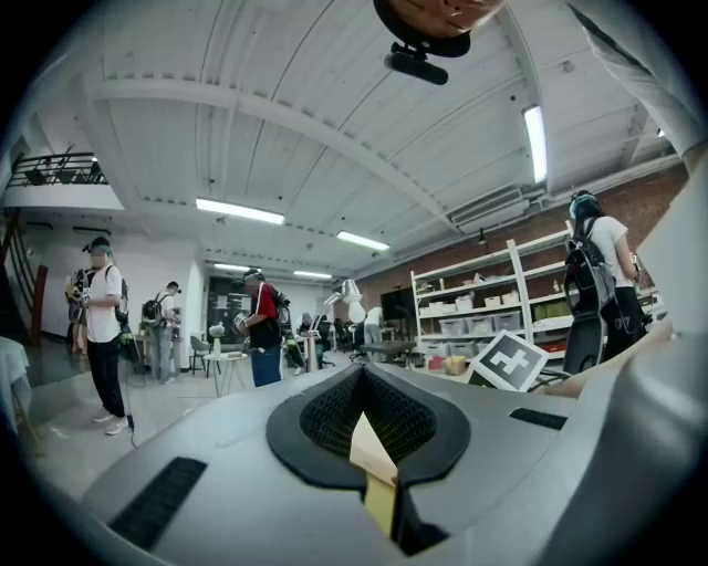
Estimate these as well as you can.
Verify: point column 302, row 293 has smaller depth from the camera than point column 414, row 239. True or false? False
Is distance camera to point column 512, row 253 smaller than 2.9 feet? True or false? False
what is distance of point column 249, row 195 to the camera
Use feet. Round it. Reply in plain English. In camera coordinates, point column 249, row 195 has a depth of 7 feet.
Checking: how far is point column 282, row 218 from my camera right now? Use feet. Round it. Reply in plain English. The z-distance from the camera to point column 282, row 218 is 7 feet.
